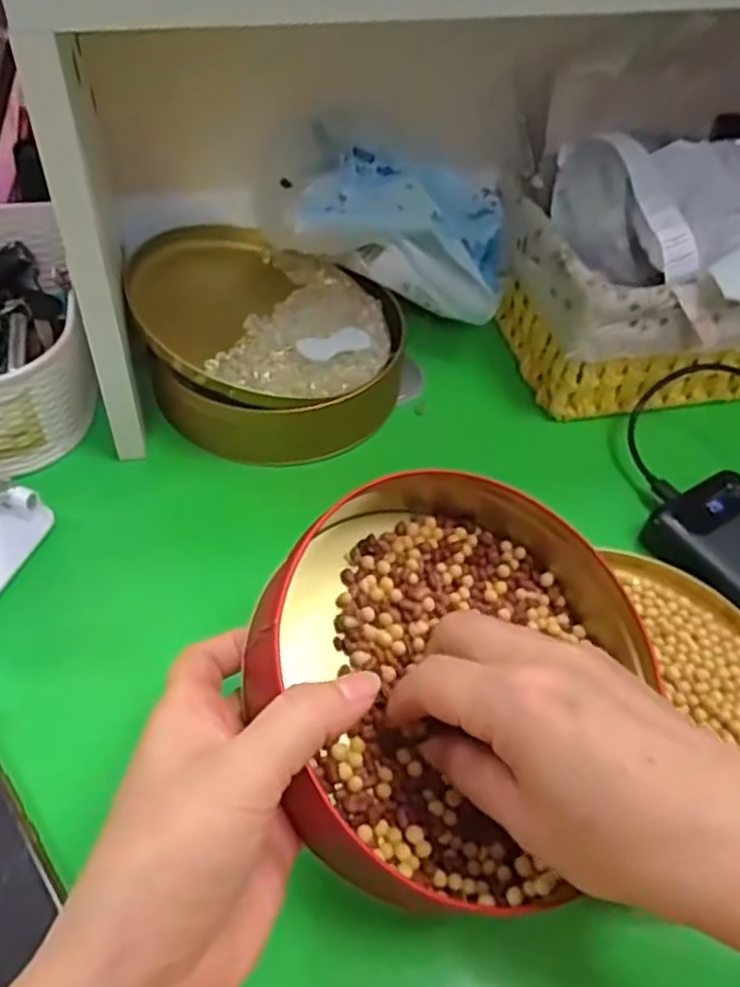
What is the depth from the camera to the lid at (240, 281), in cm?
46.5
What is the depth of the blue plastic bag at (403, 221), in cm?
48.1
